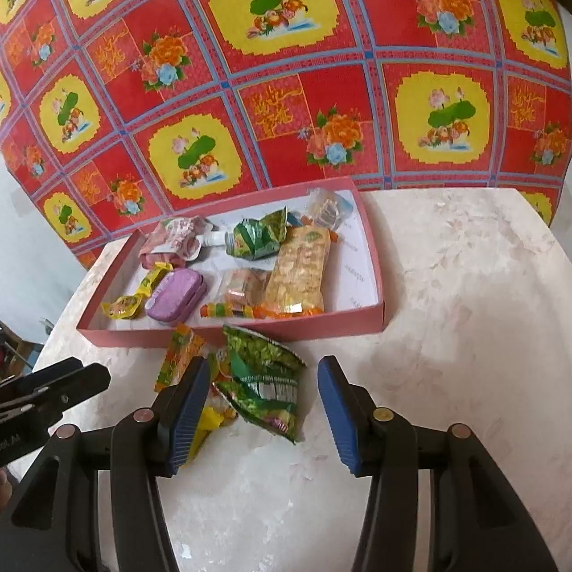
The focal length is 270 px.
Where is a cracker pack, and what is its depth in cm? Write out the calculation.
Location: (301, 271)
Edge pixels: (273, 269), (324, 274)
Span in the image = √((324 − 273)² + (274 − 269)²) = 51 px
Real span ≈ 4.0 cm
Distance = focal length × real span / span in the image = 270 × 4.0 / 51 = 21.2 cm
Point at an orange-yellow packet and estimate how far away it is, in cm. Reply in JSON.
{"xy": [178, 356], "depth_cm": 16.6}
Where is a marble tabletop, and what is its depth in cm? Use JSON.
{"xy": [488, 349], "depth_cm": 13.2}
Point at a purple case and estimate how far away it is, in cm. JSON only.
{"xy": [176, 294], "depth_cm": 23.5}
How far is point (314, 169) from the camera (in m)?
0.288
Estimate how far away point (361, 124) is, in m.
0.234
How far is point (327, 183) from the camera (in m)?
0.267
